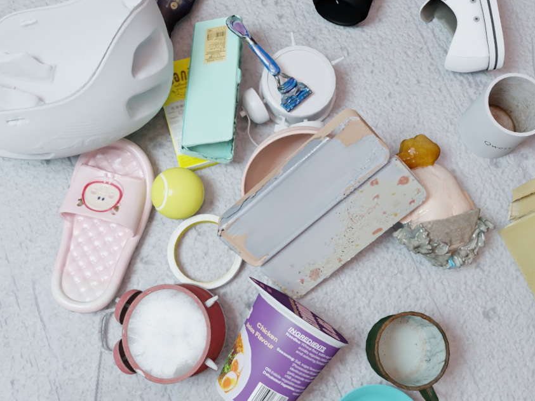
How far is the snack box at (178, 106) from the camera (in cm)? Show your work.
Edges: (174, 61), (201, 168)
Real size across the line of sight ≈ 14.7 cm
Size in the image = √((201 - 174)² + (168 - 61)²) = 110 px
Focal length ≈ 580 px
Distance from the camera = focal length × real size / size in the image = 580 × 14.7 / 110 = 77.5 cm
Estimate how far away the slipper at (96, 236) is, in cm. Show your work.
Edges: (130, 141), (69, 310)
Real size across the line of sight ≈ 22.1 cm
Size in the image = √((130 - 69)² + (310 - 141)²) = 180 px
Distance from the camera = focal length × real size / size in the image = 580 × 22.1 / 180 = 71.2 cm
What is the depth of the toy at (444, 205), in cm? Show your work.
Edges: (401, 141), (478, 253)
Real size across the line of sight ≈ 17.2 cm
Size in the image = √((478 - 401)² + (253 - 141)²) = 136 px
Distance from the camera = focal length × real size / size in the image = 580 × 17.2 / 136 = 73.4 cm
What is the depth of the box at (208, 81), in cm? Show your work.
Edges: (220, 18), (206, 159)
Real size across the line of sight ≈ 17.9 cm
Size in the image = √((220 - 206)² + (159 - 18)²) = 142 px
Distance from the camera = focal length × real size / size in the image = 580 × 17.9 / 142 = 73.1 cm
